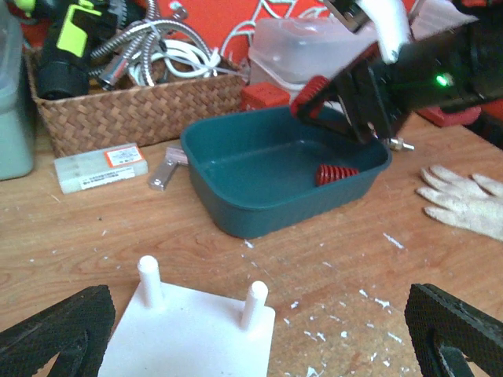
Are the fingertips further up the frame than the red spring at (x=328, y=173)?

No

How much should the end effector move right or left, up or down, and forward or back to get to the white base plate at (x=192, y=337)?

0.051 m left, then 0.132 m down, then 0.093 m forward

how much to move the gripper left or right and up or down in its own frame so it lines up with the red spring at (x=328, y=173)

0.088 m right, then 0.076 m down

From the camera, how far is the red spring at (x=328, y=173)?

About 0.393 m

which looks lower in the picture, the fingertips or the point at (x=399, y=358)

The point at (x=399, y=358)

